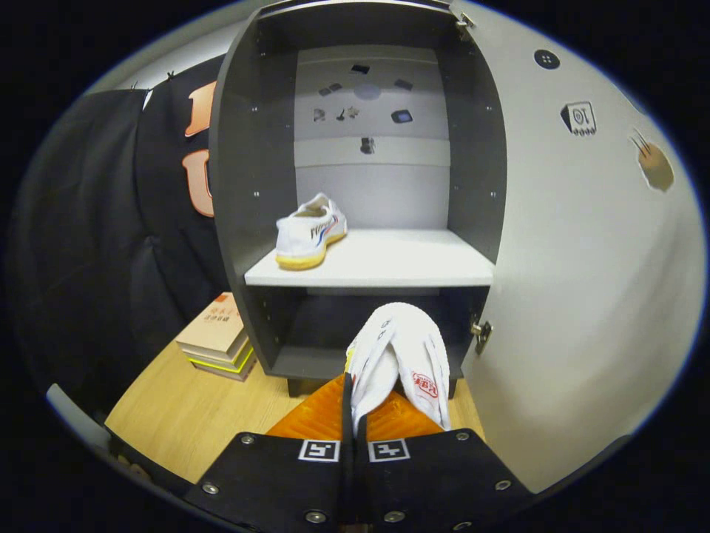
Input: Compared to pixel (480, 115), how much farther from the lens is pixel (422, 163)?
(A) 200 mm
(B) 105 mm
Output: (A)
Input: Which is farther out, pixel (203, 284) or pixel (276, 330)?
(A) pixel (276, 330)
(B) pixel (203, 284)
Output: (B)
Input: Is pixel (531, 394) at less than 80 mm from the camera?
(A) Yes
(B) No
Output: (B)
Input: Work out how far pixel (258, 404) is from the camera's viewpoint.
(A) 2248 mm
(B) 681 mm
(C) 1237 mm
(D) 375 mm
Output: (D)
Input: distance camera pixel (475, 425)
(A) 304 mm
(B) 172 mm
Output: (A)
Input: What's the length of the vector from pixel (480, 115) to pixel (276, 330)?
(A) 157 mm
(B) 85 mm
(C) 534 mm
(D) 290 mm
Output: (C)
